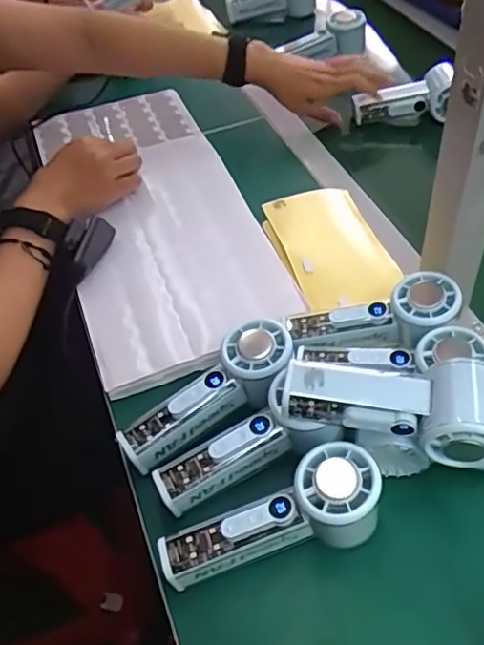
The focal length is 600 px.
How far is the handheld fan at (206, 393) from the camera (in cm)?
46.4
